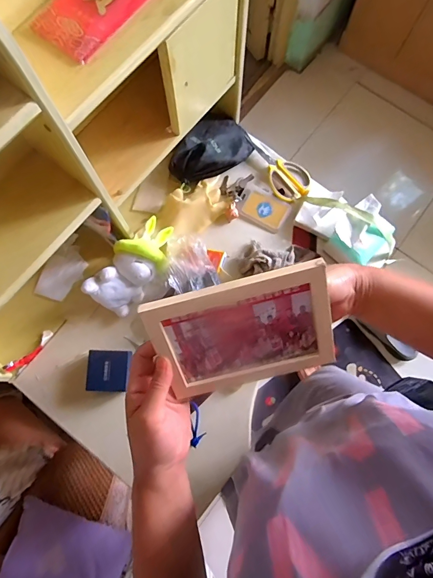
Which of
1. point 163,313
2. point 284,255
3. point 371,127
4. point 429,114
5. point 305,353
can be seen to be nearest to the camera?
point 163,313

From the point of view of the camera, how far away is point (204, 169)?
793mm

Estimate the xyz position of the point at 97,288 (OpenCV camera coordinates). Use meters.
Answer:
(-0.225, 0.000, 0.684)

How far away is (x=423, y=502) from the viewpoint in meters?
0.225

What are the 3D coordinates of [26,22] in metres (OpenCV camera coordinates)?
(-0.244, -0.342, 0.465)

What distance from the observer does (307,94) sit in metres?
2.008

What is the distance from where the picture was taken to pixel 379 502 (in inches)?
9.36

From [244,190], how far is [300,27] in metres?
1.384

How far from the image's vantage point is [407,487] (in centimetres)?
23.7

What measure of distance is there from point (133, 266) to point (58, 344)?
0.239 m

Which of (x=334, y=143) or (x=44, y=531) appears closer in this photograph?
(x=44, y=531)

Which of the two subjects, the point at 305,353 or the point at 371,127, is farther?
the point at 371,127

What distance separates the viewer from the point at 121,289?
0.702 meters

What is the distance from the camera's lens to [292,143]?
7.395ft

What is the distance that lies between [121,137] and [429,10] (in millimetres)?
1652

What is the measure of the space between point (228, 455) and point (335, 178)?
2010 millimetres

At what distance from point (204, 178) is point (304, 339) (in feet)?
1.776

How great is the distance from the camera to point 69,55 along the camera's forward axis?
1.468ft

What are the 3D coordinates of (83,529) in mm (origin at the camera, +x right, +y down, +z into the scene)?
(-343, 619, 933)

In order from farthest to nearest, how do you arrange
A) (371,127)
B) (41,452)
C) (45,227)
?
(371,127), (41,452), (45,227)

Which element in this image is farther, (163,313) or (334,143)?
(334,143)

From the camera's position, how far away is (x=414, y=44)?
1.689 metres

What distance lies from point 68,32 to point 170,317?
396mm
